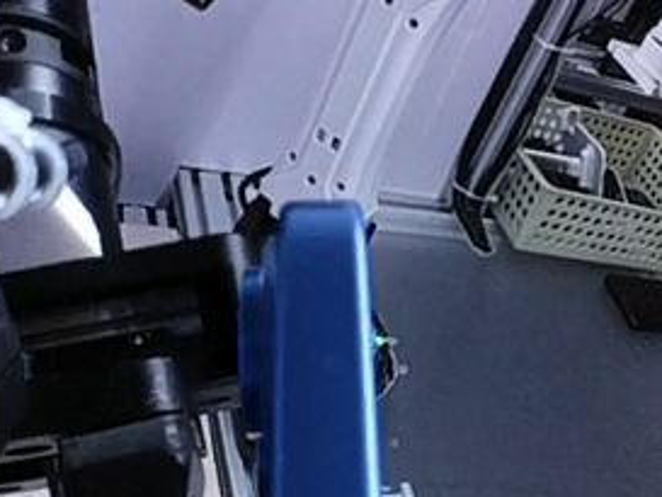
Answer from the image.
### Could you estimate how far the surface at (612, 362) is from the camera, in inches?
approximately 30.4 in

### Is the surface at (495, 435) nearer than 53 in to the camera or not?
yes

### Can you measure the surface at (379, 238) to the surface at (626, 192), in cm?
approximately 40.6 cm

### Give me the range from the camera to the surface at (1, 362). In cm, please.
approximately 8.6 cm

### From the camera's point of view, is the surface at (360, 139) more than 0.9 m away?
no

